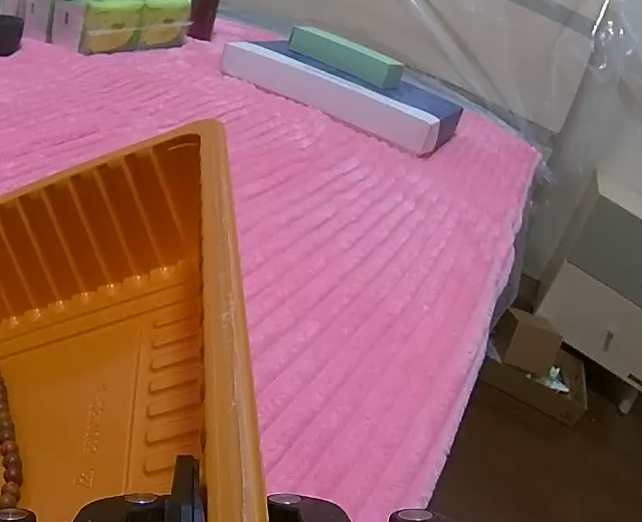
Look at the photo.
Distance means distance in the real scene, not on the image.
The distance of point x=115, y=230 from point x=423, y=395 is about 22.2 cm.
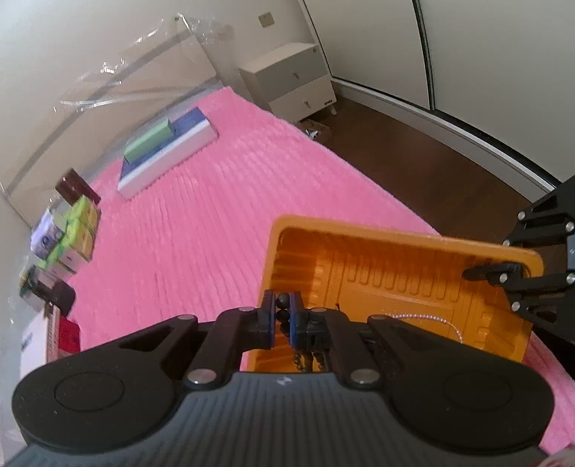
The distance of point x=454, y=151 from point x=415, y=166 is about 22.8 cm.
